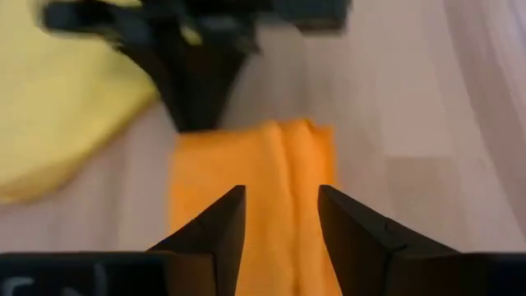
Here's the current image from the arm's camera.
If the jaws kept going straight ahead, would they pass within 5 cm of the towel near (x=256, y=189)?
yes

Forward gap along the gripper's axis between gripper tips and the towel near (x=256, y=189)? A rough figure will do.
around 0.05 m

